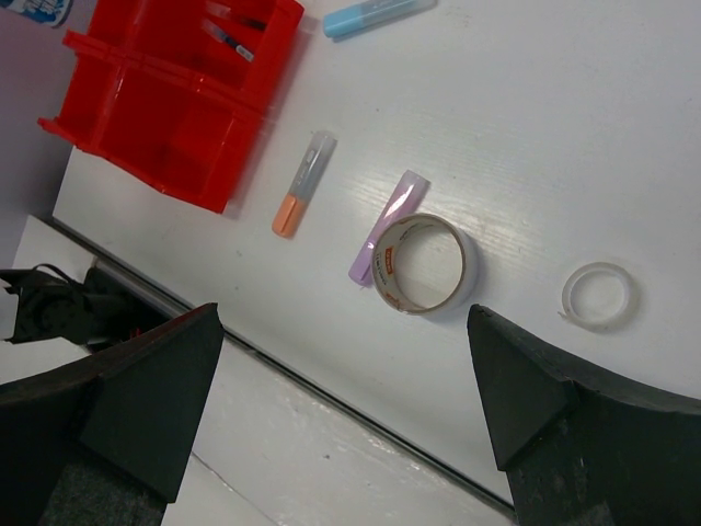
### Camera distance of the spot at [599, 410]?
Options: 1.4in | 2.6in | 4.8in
2.6in

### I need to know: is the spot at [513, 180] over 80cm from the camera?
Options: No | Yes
No

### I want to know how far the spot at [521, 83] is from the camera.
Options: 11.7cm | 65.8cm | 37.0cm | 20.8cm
37.0cm

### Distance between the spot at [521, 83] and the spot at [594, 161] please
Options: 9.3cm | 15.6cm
9.3cm

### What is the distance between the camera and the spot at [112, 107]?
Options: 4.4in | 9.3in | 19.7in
19.7in

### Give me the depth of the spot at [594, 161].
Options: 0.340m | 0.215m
0.340m

